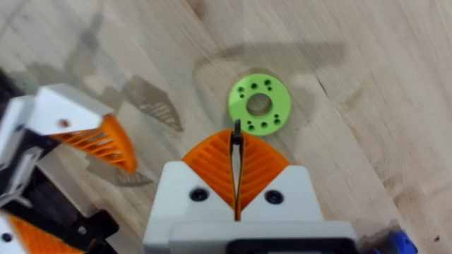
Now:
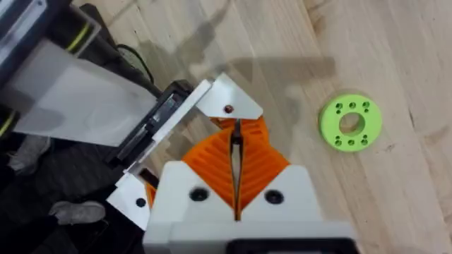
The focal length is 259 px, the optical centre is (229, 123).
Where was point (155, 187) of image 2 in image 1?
[19, 219]
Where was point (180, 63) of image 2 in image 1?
[74, 77]
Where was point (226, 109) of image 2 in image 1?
[60, 123]
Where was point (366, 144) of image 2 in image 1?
[280, 123]
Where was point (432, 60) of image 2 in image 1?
[327, 21]
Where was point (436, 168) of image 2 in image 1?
[361, 133]
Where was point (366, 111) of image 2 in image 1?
[269, 89]
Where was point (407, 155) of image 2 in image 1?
[328, 126]
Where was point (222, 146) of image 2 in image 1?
on the gripper
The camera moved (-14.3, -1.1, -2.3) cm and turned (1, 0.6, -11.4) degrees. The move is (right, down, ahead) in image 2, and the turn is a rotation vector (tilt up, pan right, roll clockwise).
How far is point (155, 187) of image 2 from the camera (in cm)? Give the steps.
In image 1: (19, 219)
Lens distortion: small
Without the rotation = (19, 219) rotated by (-1, -0.6, 11.4) degrees = (-2, 181)
Shift in x = -2 - 155 = -157 px
Pixels from centre = -2 - 229 = -231 px
Depth = (focal length * move right - pixels from centre * move ahead) / shift = (259 * (-14.3) - (-231) * (-2.3)) / (-157) = (-3703.7 - 531.3) / (-157) = -4235 / (-157) = 27.0 cm
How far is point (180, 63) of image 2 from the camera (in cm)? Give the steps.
In image 1: (74, 77)
Lens distortion: small
Without the rotation = (74, 77) rotated by (-1, -0.6, 11.4) degrees = (83, 51)
Shift in x = 83 - 180 = -97 px
Pixels from centre = 83 - 229 = -146 px
Depth = (focal length * move right - pixels from centre * move ahead) / shift = (259 * (-14.3) - (-146) * (-2.3)) / (-97) = (-3703.7 - 335.8) / (-97) = -4039.5 / (-97) = 41.6 cm
